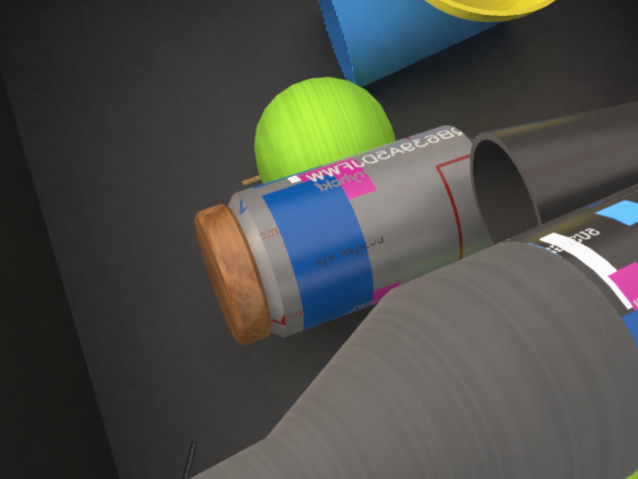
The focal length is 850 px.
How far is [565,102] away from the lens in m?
0.505

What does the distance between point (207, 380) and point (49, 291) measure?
0.329ft

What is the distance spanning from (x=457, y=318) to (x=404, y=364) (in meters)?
0.018

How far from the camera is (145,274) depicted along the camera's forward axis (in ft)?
1.628

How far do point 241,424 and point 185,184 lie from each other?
0.473 ft

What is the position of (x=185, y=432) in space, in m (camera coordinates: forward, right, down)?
(0.478, -0.075, 0.108)

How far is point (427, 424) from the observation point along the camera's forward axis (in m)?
0.200

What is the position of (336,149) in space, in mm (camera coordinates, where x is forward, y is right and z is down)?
(423, 9, -45)

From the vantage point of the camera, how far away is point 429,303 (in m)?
0.219

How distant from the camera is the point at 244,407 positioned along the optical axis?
47.9 centimetres

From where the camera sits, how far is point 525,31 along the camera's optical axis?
515mm

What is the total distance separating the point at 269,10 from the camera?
525 mm

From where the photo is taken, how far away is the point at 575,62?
1.672ft

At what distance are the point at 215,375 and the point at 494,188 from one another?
0.201 metres

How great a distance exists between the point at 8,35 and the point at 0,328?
230 millimetres

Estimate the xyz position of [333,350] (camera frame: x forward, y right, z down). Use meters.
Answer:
(0.483, 0.008, 0.063)

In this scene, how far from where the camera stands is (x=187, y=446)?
1.562 feet
